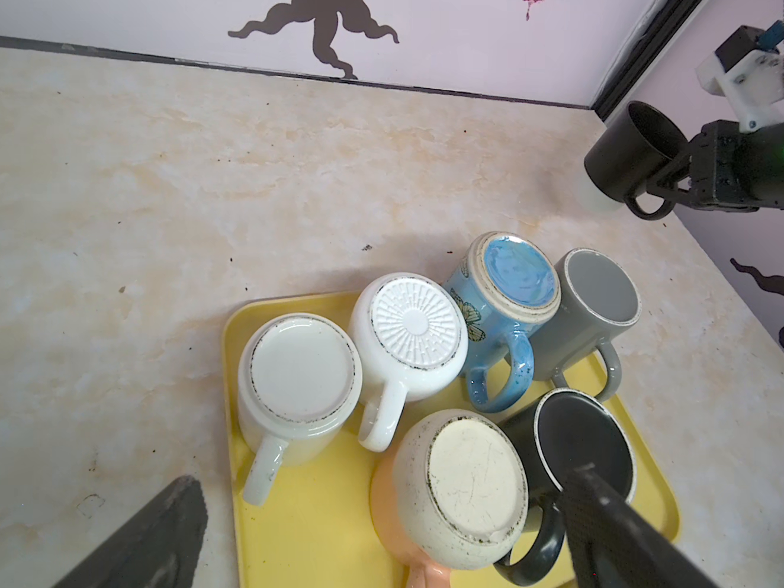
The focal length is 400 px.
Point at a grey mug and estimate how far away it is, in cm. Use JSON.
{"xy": [597, 311], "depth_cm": 32.4}
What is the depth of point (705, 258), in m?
0.63
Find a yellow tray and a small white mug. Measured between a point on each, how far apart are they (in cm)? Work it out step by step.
Yellow tray: pixel (321, 578), depth ~ 27.4 cm
Small white mug: pixel (407, 331), depth ~ 29.6 cm
Offset across the image ~ 16.8 cm
Depth offset = 29.6 - 27.4 = 2.2 cm
Total distance = sqrt(offset across the image**2 + depth offset**2) = sqrt(16.8**2 + 2.2**2) = 16.9 cm
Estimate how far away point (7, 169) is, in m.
0.37
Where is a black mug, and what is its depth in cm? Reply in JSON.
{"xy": [565, 434], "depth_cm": 27.9}
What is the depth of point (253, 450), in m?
0.30
